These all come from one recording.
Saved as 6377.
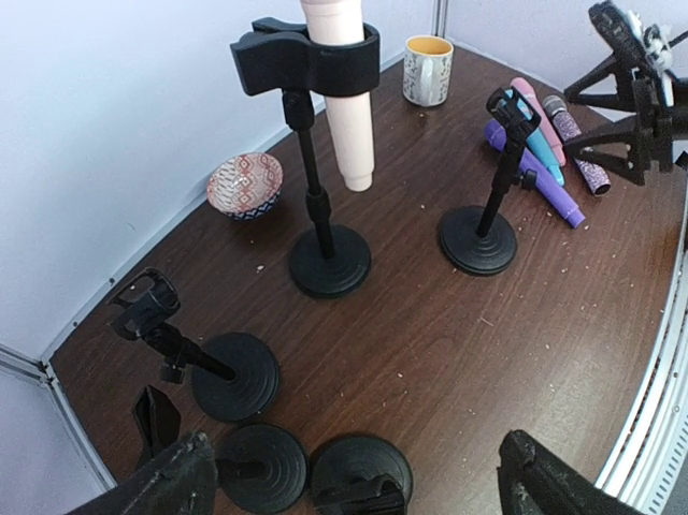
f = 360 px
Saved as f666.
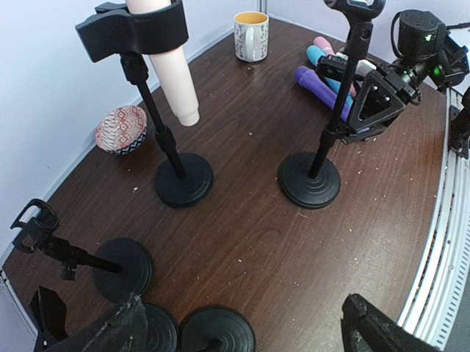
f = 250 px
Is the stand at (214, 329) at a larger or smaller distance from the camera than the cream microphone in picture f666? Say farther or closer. farther
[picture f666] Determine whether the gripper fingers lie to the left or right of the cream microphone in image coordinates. right
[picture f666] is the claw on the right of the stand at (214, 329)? yep
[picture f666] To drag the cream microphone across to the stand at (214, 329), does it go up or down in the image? down
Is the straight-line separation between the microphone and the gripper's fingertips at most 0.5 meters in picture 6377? yep
